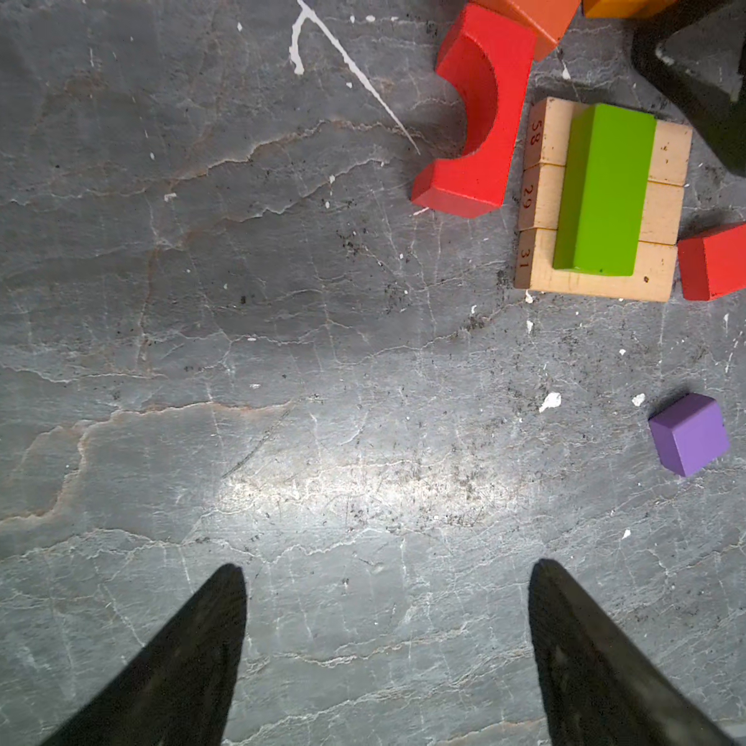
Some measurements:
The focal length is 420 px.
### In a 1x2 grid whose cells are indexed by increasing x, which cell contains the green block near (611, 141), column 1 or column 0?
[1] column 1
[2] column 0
[1] column 1

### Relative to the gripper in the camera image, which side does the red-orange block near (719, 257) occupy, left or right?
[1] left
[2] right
[2] right

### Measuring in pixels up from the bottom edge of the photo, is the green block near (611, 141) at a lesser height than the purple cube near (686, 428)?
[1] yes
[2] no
[2] no

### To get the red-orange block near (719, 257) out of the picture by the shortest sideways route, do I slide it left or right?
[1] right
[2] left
[1] right

